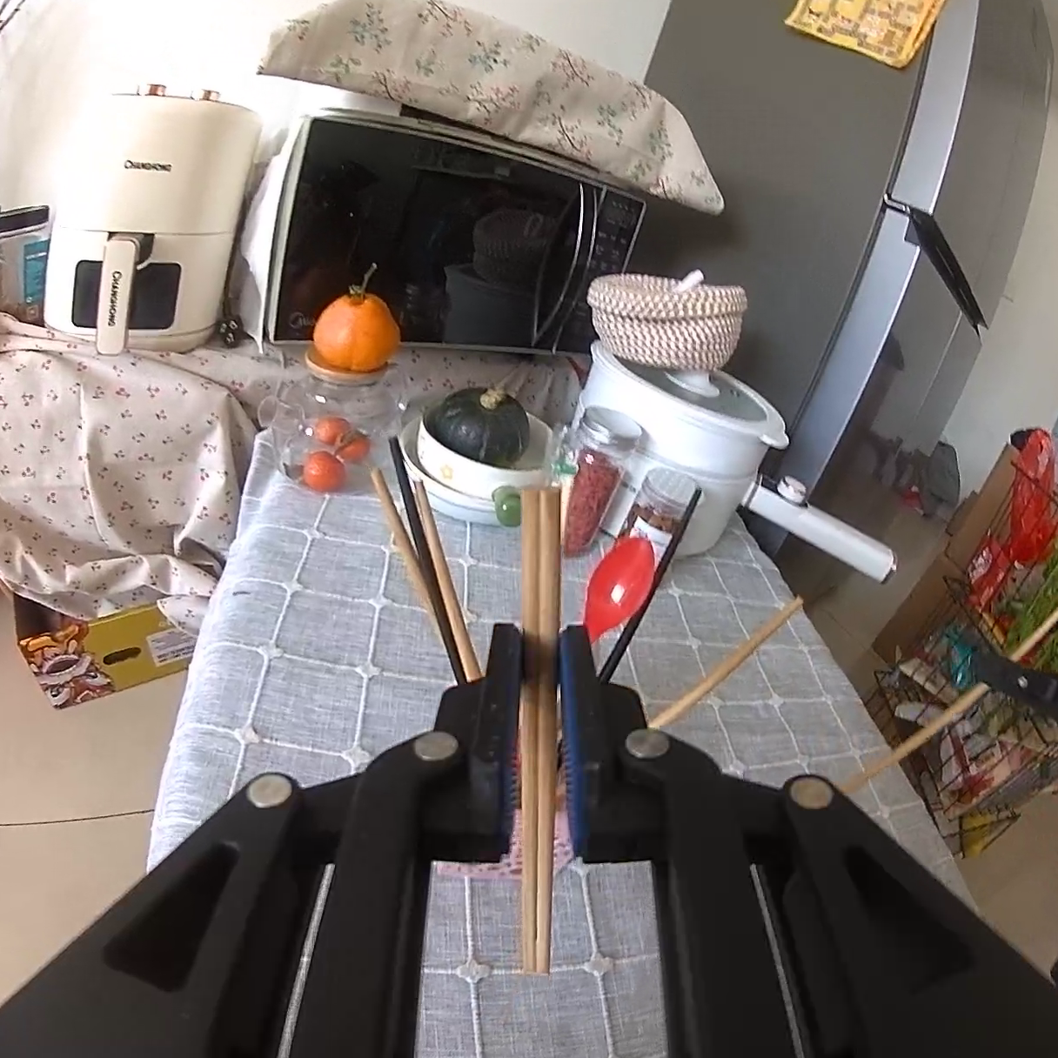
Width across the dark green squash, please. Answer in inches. 3.9 inches
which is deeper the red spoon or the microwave the microwave
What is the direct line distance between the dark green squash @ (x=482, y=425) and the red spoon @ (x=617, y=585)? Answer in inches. 12.5 inches
